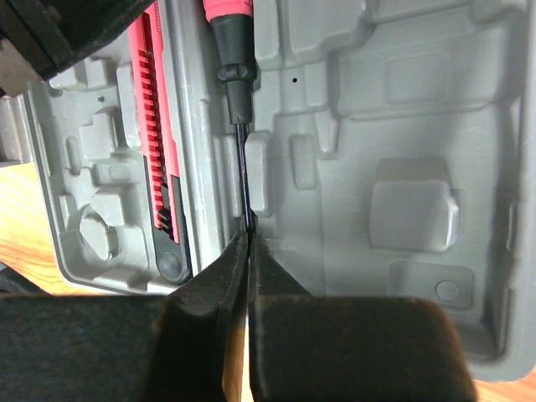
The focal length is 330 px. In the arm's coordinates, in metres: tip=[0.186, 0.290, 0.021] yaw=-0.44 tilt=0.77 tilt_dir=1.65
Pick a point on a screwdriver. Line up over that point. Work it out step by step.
Screwdriver: pixel (229, 17)
Spot straight below the gripper: (252, 240)
Gap right in the image ≈ -0.002 m
Gap up in the image ≈ 0.092 m
Image right, in the arm's axes = (cos(yaw), sin(yaw)) = (cos(-0.44), sin(-0.44)) = (0.905, -0.426)
Image up, in the arm's axes = (-sin(yaw), cos(yaw)) = (0.426, 0.905)
Move = gap right × image right + gap up × image up = -0.002 × (0.905, -0.426) + 0.092 × (0.426, 0.905) = (0.037, 0.084) m
Goal = tip + move = (0.186, 0.290) + (0.037, 0.084) = (0.223, 0.374) m
Length of the move = √(0.037² + 0.084²) = 0.092 m
Lined up already (within 0.02 m)? 0.092 ≥ 0.02, so no
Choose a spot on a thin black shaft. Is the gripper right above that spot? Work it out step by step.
Thin black shaft: pixel (240, 129)
Spot straight below the gripper: (252, 240)
Gap right in the image ≈ -0.003 m
Gap up in the image ≈ 0.051 m
Image right, in the arm's axes = (cos(yaw), sin(yaw)) = (cos(-0.44), sin(-0.44)) = (0.905, -0.426)
Image up, in the arm's axes = (-sin(yaw), cos(yaw)) = (0.426, 0.905)
Move = gap right × image right + gap up × image up = -0.003 × (0.905, -0.426) + 0.051 × (0.426, 0.905) = (0.019, 0.047) m
Goal = tip + move = (0.186, 0.290) + (0.019, 0.047) = (0.205, 0.337) m
Length of the move = √(0.019² + 0.047²) = 0.051 m
Lined up (within 0.02 m)? 0.051 ≥ 0.02, so no
